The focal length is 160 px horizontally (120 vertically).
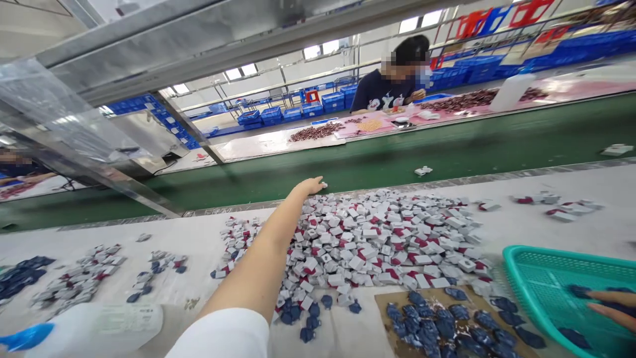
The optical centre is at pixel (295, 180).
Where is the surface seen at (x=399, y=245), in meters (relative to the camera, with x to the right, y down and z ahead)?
(0.195, 0.162, 0.296)

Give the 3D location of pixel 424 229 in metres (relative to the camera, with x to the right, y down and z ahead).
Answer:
(0.256, 0.128, 0.313)

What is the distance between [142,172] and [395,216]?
52.60 inches

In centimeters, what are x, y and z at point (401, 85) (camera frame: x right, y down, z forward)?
(67.6, -82.0, 100.8)

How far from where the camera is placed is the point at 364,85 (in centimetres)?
105.1

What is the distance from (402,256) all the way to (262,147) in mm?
902

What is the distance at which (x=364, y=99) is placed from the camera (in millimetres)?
1073

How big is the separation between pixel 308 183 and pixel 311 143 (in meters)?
0.503

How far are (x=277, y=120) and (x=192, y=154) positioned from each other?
9.962 ft

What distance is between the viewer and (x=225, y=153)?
1.008 metres

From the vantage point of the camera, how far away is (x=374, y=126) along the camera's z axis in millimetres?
843

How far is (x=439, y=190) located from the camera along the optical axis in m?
0.421

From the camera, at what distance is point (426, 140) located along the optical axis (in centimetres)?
66.0

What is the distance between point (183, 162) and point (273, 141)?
658 millimetres

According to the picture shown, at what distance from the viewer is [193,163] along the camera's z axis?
1020 mm

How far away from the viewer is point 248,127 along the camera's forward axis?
3749 millimetres

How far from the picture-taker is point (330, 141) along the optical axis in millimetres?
804

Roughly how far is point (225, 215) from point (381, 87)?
134.2 centimetres
